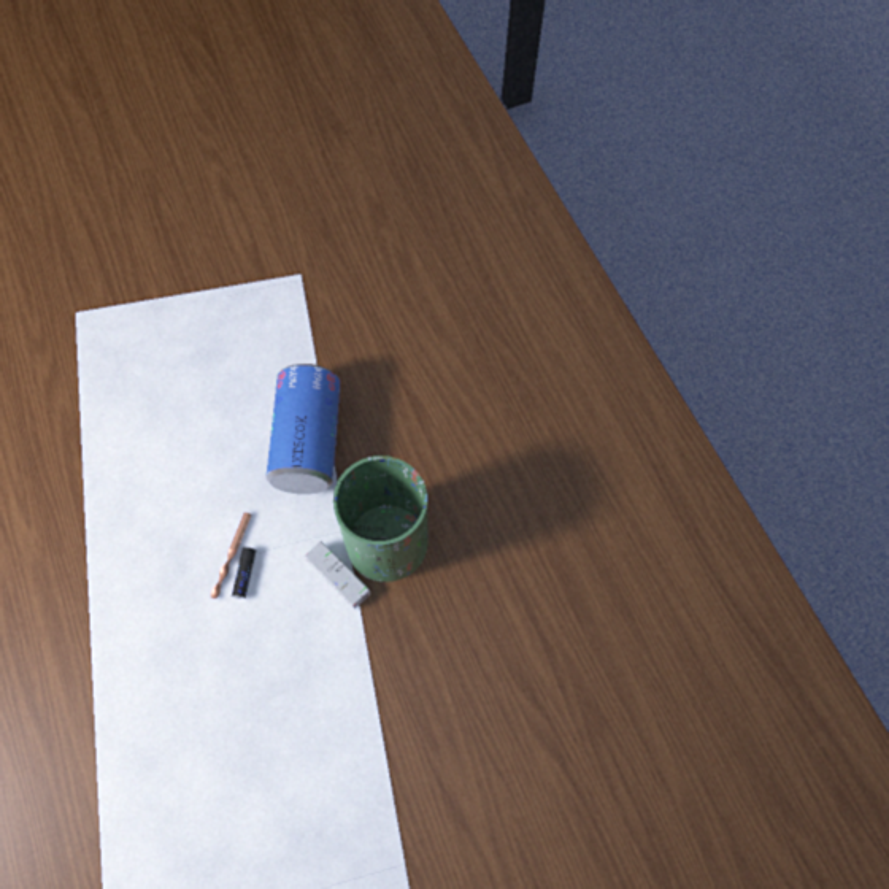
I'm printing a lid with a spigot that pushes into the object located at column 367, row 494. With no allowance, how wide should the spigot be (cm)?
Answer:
7.7
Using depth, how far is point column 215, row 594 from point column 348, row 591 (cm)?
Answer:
13.2
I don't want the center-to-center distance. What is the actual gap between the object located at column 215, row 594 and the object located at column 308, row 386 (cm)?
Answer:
3.6
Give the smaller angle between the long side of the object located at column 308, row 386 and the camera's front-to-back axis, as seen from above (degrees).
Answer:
1
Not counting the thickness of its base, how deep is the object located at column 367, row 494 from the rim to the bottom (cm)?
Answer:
12.3
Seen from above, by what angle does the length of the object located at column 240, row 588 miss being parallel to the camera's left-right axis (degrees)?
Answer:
83
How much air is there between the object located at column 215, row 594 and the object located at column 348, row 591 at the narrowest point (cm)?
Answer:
6.8
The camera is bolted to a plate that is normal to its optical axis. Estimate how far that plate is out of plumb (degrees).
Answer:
66
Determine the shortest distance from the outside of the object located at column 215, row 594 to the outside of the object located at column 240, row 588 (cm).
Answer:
0.5
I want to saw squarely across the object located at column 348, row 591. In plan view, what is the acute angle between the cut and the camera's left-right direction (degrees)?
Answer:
47
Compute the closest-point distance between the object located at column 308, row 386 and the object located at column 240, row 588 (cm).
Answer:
6.4
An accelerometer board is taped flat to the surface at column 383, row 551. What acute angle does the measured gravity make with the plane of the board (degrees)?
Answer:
1
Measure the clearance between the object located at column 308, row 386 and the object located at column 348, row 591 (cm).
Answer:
5.3
